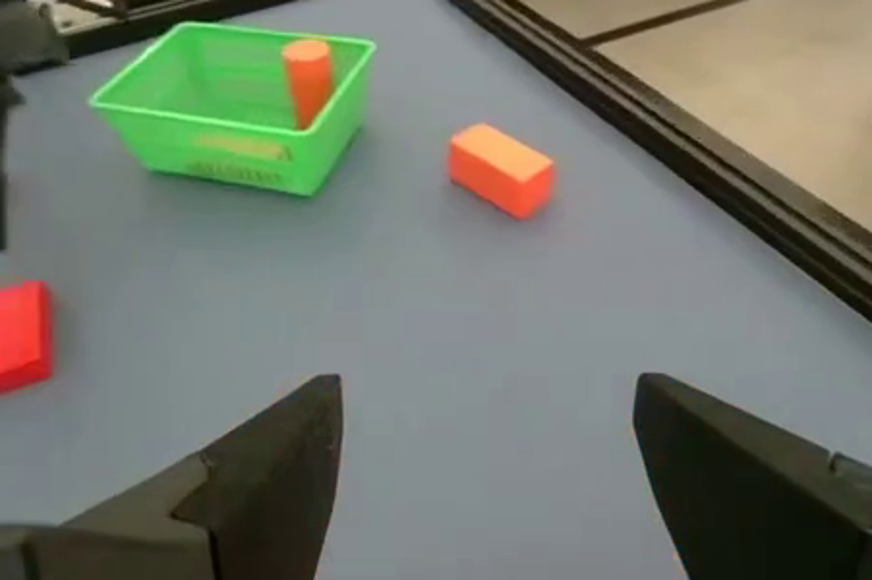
Query: If every pixel's x were replaced by width minus x, which side would the green tray seen at column 236, row 99 land on, left or right?
Result: right
Query: As the wrist camera sees it, which direction, left or right, brings the gripper toward contact with the salmon peg?
Result: left
Query: To turn away from the green tray seen at column 236, row 99, should the wrist camera pan left or right?
Result: right
